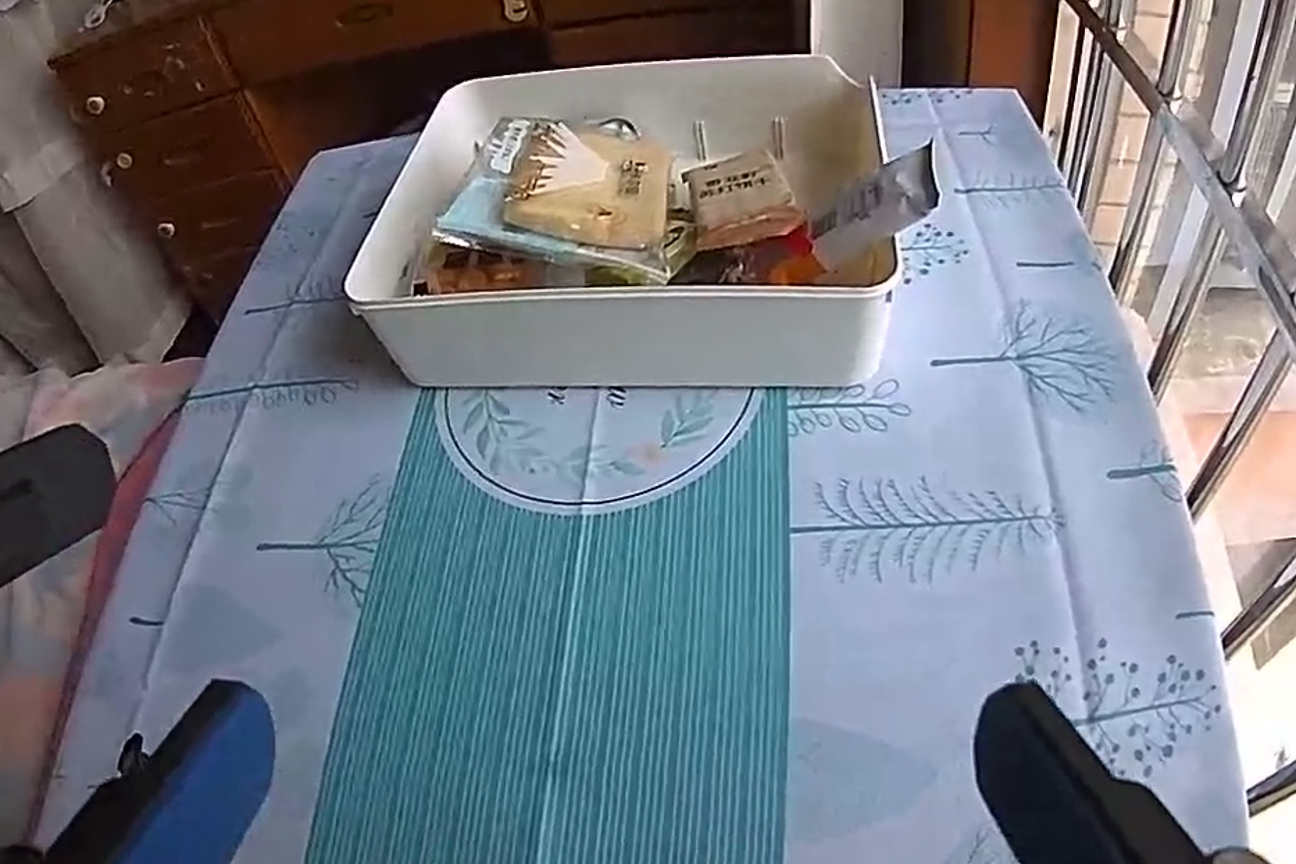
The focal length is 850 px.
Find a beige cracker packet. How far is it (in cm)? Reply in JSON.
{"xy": [741, 202], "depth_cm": 47.5}
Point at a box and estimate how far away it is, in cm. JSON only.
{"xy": [554, 334], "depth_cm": 45.9}
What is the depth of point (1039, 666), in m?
0.36
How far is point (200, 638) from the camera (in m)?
0.45
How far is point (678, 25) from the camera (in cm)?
104.5
